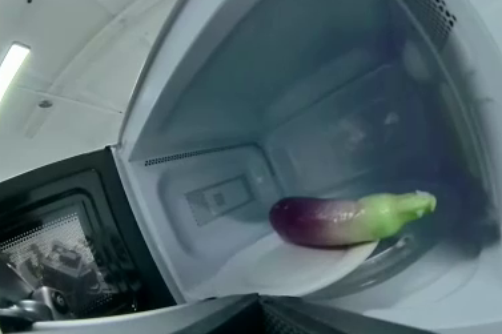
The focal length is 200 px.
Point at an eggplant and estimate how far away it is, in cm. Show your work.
Pixel: (317, 222)
Edge pixels: (352, 201), (354, 244)
Size in pixels = sqrt((354 - 352)**2 + (244 - 201)**2) = 43 px
True size ~ 3.4 cm
Depth = focal length * true size / size in pixels = 200 * 3.4 / 43 = 15.8 cm
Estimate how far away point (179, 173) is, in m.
0.26
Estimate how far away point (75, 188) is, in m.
0.18
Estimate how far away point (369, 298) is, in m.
0.10
